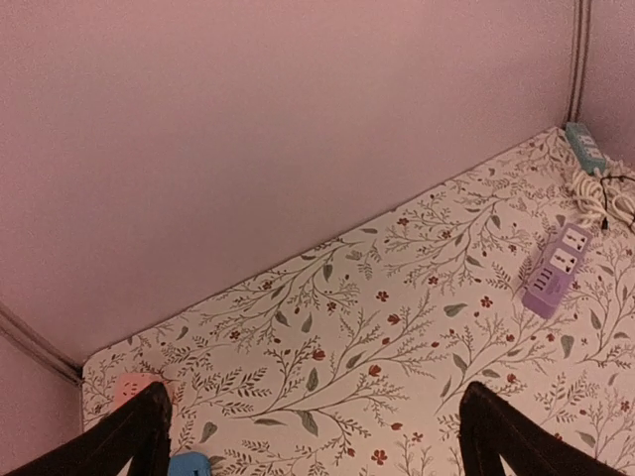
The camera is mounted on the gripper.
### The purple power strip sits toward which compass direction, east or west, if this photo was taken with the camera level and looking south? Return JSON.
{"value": "west"}

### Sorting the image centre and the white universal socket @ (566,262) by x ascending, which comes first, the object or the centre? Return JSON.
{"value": "the centre"}

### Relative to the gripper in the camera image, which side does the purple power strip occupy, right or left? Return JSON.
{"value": "right"}

